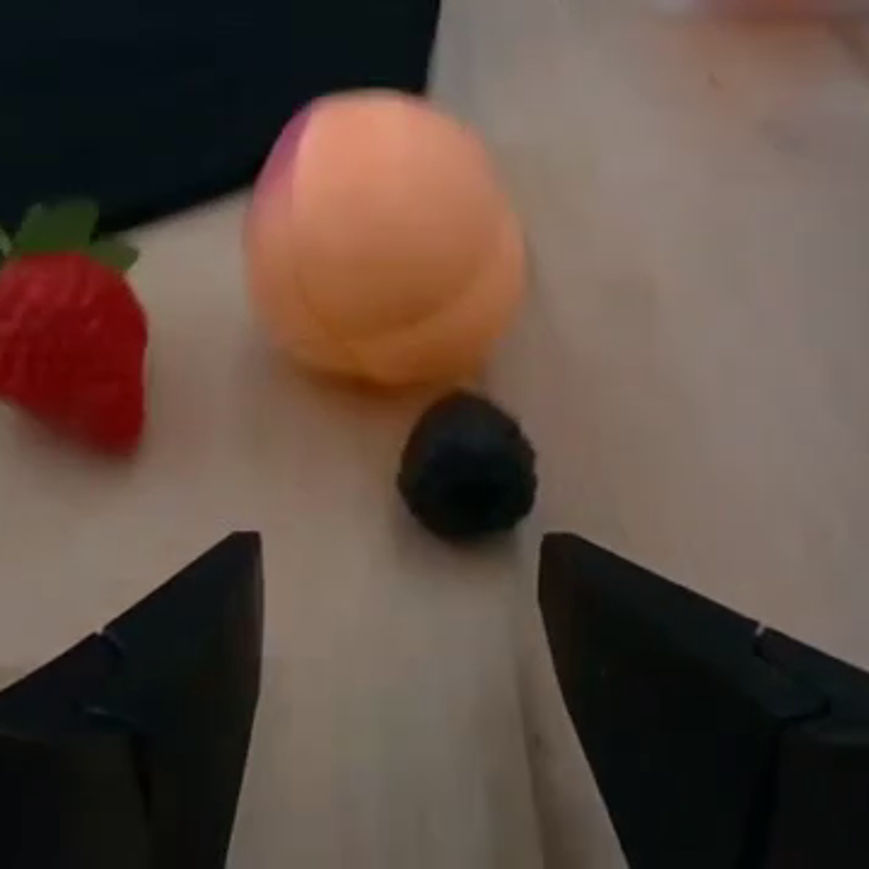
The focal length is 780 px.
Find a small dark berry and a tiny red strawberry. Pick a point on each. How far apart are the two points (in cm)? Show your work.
Small dark berry: pixel (469, 467), depth ≈ 12.4 cm
Tiny red strawberry: pixel (54, 346), depth ≈ 13.1 cm
Difference across the image ≈ 7.1 cm
Depth difference = 13.1 − 12.4 = 0.7 cm
Straight-line distance = √(difference across the image² + depth difference²) = √(7.1² + 0.7²) = 7.1 cm
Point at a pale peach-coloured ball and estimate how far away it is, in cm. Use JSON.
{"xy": [382, 235], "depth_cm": 12.4}
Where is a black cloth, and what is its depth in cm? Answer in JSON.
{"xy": [42, 121], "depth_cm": 20.4}
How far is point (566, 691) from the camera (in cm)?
9.7
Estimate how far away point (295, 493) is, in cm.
14.1
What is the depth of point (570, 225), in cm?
18.8
